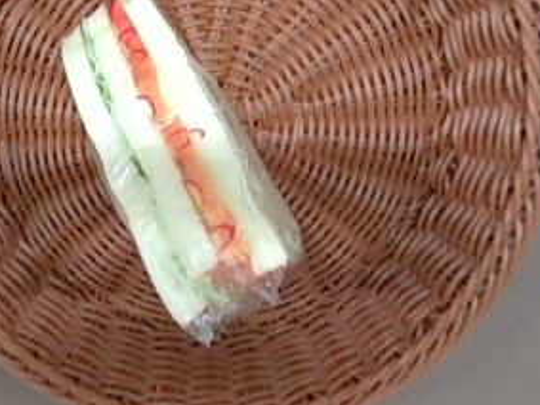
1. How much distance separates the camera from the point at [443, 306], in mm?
Its depth is about 348 mm.
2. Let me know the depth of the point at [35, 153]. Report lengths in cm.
Maybe 35.3 cm.
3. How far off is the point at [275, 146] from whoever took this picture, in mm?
The point at [275, 146] sits about 362 mm away.
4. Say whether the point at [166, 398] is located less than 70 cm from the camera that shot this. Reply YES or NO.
YES
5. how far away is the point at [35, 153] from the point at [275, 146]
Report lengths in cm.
11.6 cm
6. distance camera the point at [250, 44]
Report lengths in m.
I'd estimate 0.348 m.
